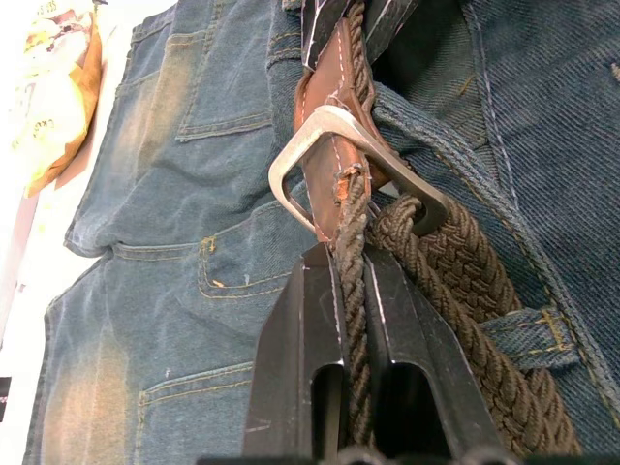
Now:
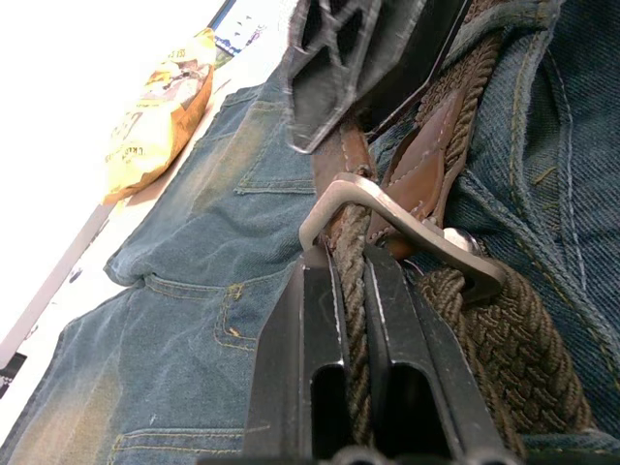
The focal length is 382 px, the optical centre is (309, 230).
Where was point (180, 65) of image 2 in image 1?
[56, 20]
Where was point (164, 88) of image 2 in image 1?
[48, 50]
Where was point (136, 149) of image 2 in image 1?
[45, 123]
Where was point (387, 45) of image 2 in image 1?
out of view
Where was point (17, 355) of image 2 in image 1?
out of view
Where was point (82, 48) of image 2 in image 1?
out of view
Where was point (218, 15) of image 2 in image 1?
out of view
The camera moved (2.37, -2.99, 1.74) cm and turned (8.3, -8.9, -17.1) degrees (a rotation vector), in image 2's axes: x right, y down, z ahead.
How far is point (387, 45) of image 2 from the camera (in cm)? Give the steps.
Match in image 1: out of view, so can't triangulate
Estimated depth ≈ 8.4 cm
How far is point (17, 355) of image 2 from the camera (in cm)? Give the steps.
Match in image 1: out of view, so can't triangulate
Estimated depth ≈ 56.9 cm
